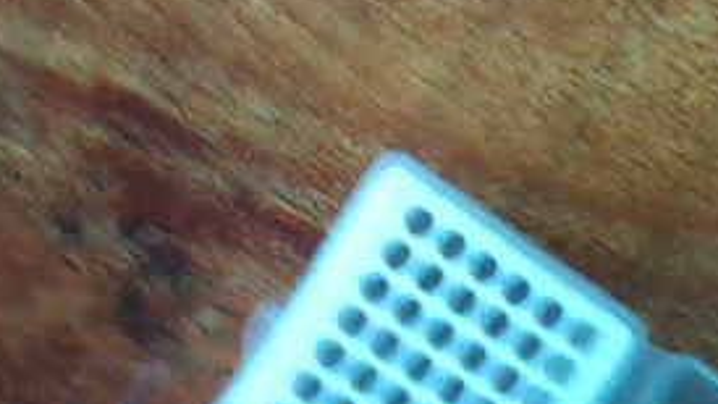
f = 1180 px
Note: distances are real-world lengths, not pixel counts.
spatial distance the spot at pixel (40,268) to the spot at pixel (491,19) ... 6 inches.
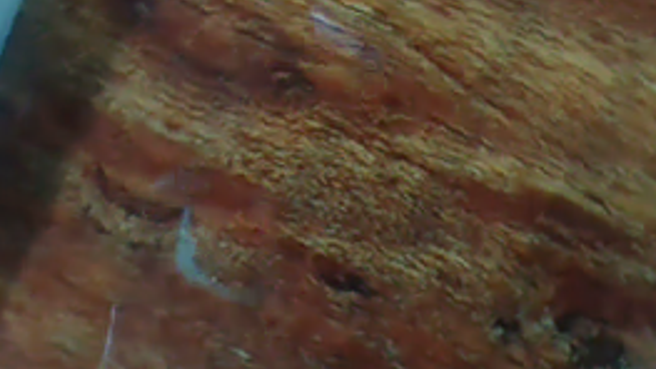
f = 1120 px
spatial distance the spot at pixel (612,155) to the spot at pixel (572,297) ... 2 inches.
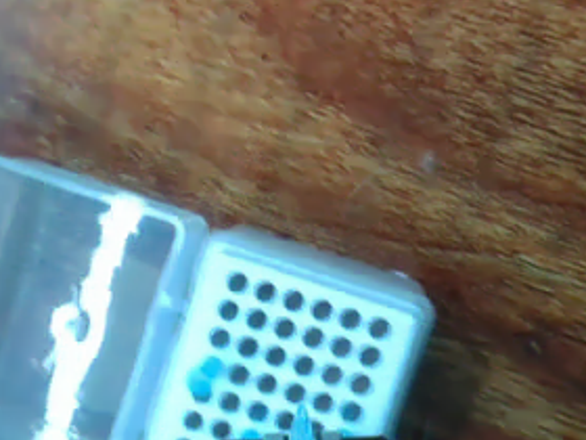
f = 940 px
spatial distance the spot at pixel (134,430) to the spot at pixel (174,151) ... 4 inches.
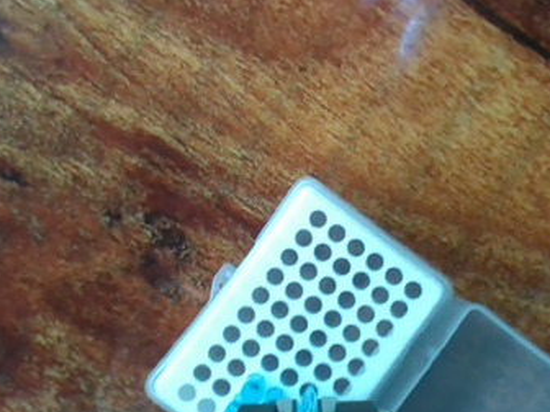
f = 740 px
spatial distance the spot at pixel (367,383) to the spot at pixel (22,161) ... 8 inches.
